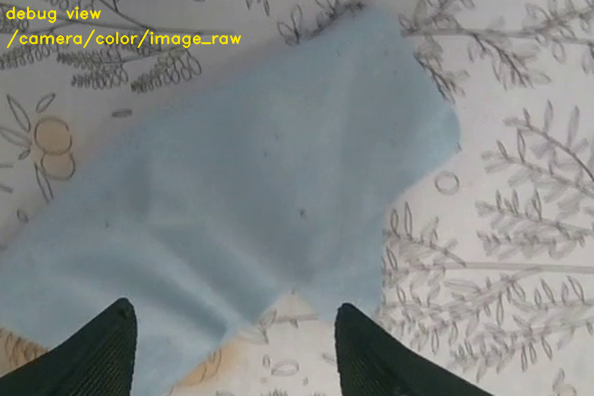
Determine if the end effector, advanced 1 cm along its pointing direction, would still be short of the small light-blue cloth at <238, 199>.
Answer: Yes.
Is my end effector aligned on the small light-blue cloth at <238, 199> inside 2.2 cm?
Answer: Yes.
